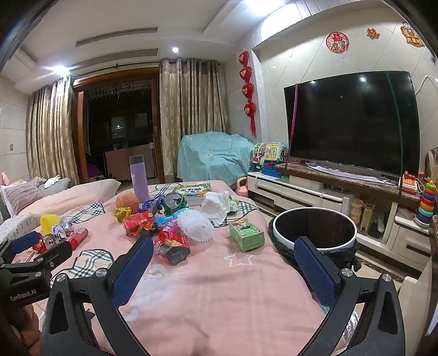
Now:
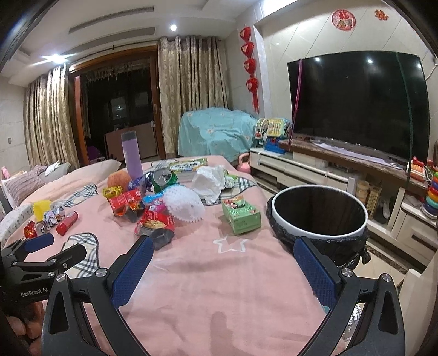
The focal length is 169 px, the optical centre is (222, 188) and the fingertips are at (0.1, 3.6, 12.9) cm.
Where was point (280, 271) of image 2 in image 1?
[283, 279]
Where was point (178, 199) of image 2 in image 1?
[192, 222]
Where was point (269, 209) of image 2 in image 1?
[271, 229]
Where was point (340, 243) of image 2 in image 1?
[333, 254]
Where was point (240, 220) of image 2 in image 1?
[247, 239]
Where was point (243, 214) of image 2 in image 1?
[249, 234]
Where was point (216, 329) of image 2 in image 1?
[233, 327]
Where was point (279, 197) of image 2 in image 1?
[279, 218]
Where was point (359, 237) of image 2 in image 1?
[348, 248]
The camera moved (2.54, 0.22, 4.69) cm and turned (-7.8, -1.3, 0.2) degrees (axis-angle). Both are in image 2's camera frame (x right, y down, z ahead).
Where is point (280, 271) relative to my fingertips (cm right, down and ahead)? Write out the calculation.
In image 1: (283, 279)
Lens distortion: too large to triangulate
Estimated depth: about 19.6 cm
Right of the camera: about 7.7 cm
Down from the camera: about 11.1 cm
From the fingertips = (right, down, depth) - fingertips = (7.7, 11.1, 19.6) - (0.1, 3.6, 12.9) = (7.6, 7.5, 6.7) cm
Between the fingers? no
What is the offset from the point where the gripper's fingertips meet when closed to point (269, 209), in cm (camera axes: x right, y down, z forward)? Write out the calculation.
In image 1: (271, 229)
Lens distortion: small
Corrected for the turn = (271, 229) rotated by (7.8, 1.3, -0.2) degrees = (274, 205)
Parallax in x = 274 - 269 = 5 px, too small to triangulate
Estimated depth: about 31.5 cm
Right of the camera: about 9.1 cm
Down from the camera: about 4.2 cm
From the fingertips = (right, down, depth) - fingertips = (9.1, 4.2, 31.5) - (0.1, 3.6, 12.9) = (9.0, 0.6, 18.6) cm
Between the fingers? no
